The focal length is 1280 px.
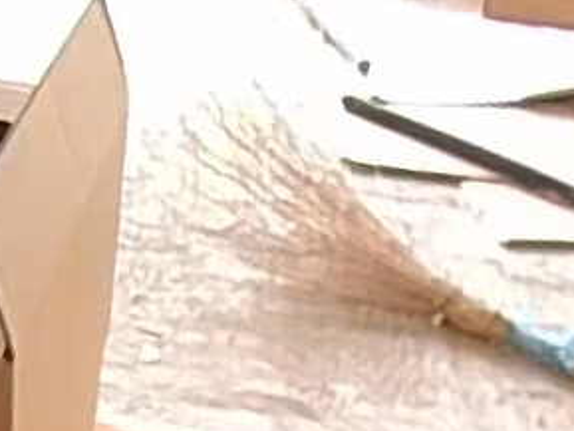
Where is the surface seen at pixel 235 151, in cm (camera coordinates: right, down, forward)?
(-11.2, -13.7, 279.2)

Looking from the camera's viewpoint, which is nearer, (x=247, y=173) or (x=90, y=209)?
(x=90, y=209)

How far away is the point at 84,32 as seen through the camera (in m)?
0.613

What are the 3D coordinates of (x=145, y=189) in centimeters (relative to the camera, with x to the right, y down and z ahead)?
(-32.1, -5.9, 292.6)

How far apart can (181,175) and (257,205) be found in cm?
29.7

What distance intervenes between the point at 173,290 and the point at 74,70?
204.8 centimetres

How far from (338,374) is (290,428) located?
21.3 cm

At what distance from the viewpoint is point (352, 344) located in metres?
2.549

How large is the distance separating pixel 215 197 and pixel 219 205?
23 millimetres

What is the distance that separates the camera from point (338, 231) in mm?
2768

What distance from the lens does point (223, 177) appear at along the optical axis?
2.765 metres

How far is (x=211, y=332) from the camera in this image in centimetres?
249.7

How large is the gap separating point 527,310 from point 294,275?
471mm

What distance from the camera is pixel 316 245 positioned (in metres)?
2.751

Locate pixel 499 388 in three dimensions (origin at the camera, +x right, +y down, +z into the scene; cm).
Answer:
(39.3, 32.6, 251.7)

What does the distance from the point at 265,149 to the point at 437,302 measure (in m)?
0.519

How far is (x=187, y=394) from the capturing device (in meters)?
2.331

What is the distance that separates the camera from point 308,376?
7.978 feet

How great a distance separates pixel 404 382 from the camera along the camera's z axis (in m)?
2.468
